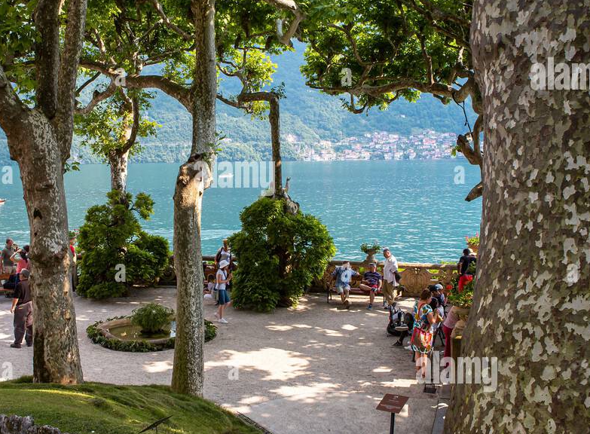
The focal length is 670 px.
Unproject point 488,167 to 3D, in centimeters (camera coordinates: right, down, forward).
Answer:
(107, -28, 384)

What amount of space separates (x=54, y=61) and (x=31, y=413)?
5.26 metres

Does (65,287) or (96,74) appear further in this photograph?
(96,74)

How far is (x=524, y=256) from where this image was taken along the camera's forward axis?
3575mm

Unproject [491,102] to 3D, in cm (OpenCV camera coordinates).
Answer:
(108, -64, 381)

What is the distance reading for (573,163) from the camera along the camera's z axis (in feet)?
11.4

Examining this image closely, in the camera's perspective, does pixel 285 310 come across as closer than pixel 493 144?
No

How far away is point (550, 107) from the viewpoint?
11.7 ft

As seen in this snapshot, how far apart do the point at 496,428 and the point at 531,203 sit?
1166 millimetres

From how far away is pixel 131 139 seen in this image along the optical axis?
68.7 ft

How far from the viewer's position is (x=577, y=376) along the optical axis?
3396 mm

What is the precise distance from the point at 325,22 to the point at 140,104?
11.8 m

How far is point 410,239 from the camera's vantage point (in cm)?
8098

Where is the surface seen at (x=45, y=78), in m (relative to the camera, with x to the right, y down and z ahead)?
(-3.70, -2.05, 9.62)

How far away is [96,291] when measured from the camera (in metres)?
19.5

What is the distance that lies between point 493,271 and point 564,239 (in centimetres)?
40

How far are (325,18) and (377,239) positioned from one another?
69.6 meters

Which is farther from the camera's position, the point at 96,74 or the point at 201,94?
the point at 96,74

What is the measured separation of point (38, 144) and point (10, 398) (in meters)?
3.53

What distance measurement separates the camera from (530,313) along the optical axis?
352 cm

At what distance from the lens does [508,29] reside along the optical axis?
3.70 metres

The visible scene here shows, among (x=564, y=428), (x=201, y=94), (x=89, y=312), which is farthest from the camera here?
(x=89, y=312)

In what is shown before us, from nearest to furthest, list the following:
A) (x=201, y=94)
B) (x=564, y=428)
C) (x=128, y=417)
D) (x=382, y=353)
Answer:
(x=564, y=428), (x=128, y=417), (x=201, y=94), (x=382, y=353)
